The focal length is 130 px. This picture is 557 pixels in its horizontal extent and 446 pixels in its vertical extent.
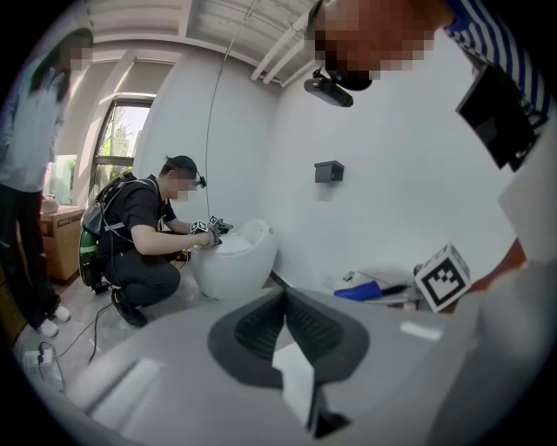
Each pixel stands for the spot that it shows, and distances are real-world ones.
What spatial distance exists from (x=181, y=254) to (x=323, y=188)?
165.1 centimetres

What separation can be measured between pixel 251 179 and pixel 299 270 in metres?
1.235

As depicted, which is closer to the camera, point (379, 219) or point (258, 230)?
point (379, 219)

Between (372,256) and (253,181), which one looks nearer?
(372,256)

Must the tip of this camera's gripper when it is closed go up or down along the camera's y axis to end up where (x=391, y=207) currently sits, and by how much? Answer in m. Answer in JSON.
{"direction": "up", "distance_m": 0.131}

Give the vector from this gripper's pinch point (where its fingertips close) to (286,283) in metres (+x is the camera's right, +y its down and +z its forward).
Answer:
(0.044, 0.515, 1.045)

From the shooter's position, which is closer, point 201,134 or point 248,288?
point 248,288

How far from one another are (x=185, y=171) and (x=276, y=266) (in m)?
1.169

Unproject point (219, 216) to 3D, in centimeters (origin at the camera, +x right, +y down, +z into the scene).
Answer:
(-74.5, -7.4, 150.3)

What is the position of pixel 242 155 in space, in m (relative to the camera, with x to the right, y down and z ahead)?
(-0.489, -0.848, 1.513)

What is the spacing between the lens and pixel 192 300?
0.791m

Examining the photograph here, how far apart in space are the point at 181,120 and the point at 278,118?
3.978ft

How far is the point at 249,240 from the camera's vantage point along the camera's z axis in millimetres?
1029

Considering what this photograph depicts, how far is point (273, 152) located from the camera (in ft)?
5.005

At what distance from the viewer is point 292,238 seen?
1.163 m

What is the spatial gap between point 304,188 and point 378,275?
2.896 feet

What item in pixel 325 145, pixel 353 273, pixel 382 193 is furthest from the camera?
pixel 325 145

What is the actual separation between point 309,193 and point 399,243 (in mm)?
719

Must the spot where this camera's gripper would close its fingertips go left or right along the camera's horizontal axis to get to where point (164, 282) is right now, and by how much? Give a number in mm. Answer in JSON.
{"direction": "left", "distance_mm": 528}

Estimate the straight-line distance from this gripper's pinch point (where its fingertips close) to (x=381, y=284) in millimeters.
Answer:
392

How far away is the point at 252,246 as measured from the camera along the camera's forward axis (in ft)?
3.051

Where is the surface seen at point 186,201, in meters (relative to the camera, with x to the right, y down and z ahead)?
(-1.060, -0.235, 1.277)

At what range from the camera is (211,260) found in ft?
2.565

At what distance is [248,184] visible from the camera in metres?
1.618

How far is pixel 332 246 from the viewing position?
848mm

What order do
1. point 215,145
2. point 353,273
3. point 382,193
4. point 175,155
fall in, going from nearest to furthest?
point 353,273, point 382,193, point 175,155, point 215,145

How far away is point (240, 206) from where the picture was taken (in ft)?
5.295
